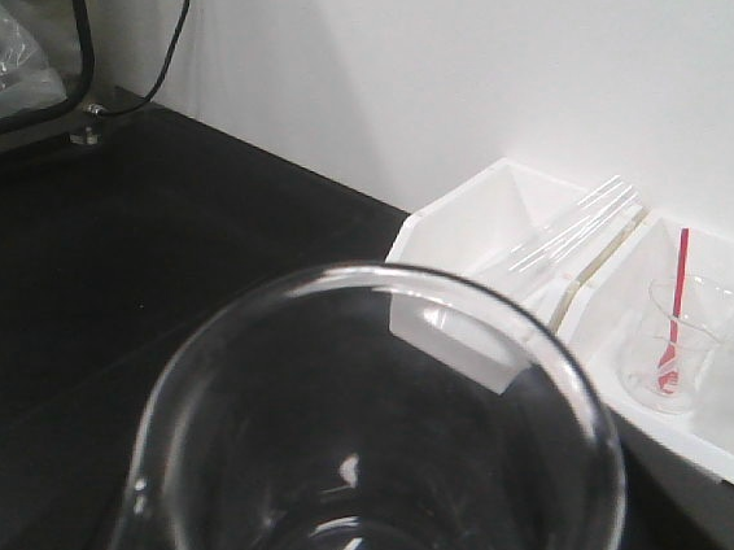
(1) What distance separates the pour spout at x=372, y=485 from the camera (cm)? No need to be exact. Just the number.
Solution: 12
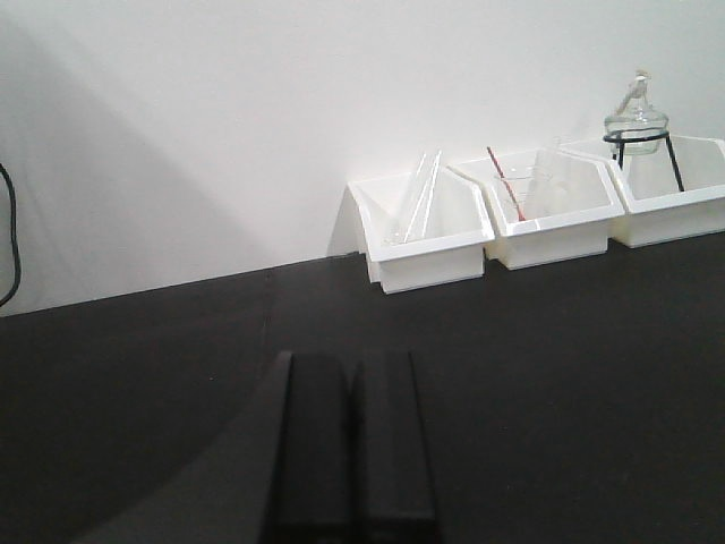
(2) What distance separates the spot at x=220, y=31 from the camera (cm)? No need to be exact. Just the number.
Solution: 80
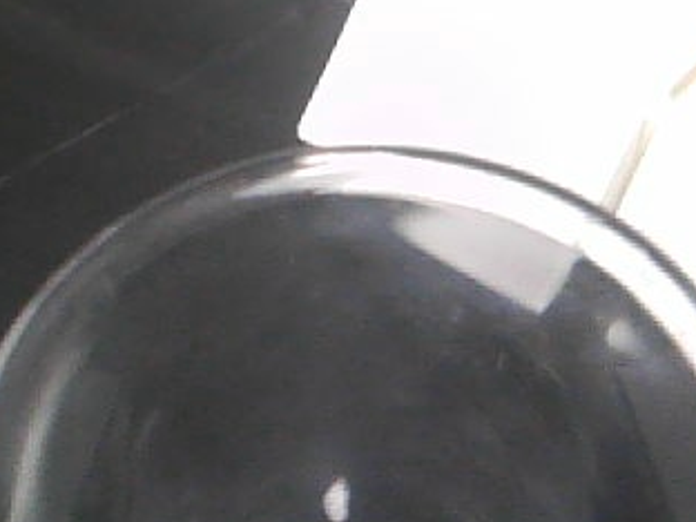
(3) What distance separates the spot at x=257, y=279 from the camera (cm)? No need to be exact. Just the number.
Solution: 11
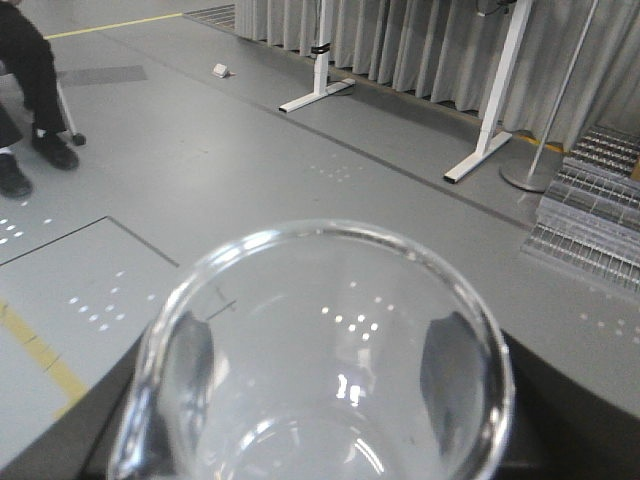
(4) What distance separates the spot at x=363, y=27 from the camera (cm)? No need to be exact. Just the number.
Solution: 309
